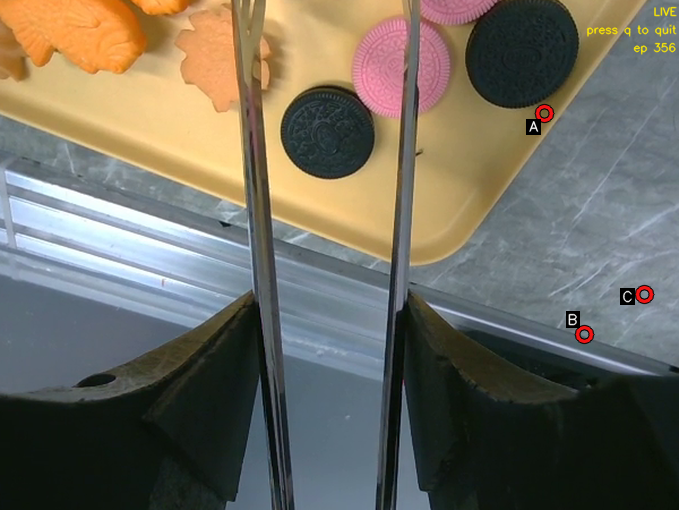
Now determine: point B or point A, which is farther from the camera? point B
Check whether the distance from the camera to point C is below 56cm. yes
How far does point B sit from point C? about 4.7cm
